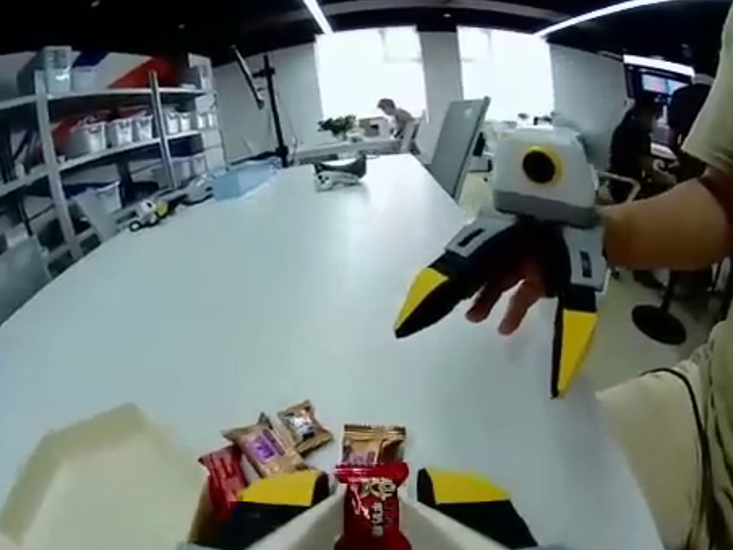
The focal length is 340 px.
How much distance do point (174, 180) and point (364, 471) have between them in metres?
3.662

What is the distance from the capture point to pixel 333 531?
80mm

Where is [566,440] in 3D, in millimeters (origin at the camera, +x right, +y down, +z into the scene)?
(136, 106, 181)

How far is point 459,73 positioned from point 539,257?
5541 mm

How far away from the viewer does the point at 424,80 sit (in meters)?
4.653

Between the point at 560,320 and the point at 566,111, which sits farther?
the point at 566,111

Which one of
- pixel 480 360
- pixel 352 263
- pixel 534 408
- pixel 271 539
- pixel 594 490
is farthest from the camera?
pixel 352 263

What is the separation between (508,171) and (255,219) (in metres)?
0.682

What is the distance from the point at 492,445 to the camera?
0.627ft

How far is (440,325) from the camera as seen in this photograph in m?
0.319

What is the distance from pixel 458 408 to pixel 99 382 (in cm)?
37.0

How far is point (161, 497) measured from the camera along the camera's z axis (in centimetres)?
16.1

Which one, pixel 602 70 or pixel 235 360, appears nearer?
pixel 235 360

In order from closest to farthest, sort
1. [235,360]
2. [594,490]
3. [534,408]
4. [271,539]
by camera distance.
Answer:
1. [271,539]
2. [594,490]
3. [534,408]
4. [235,360]

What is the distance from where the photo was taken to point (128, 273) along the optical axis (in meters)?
0.596

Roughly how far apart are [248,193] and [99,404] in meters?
1.014

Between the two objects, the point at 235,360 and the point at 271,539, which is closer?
the point at 271,539

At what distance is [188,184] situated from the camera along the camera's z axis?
120.7 centimetres

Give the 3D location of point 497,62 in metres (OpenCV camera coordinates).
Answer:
(2.051, -3.490, 4.453)

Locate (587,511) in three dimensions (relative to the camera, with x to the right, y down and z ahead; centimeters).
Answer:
(13.0, 13.1, 13.1)

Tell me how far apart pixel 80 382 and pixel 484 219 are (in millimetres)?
454

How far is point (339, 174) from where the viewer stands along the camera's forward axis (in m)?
0.991

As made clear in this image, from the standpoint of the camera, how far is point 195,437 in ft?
0.712
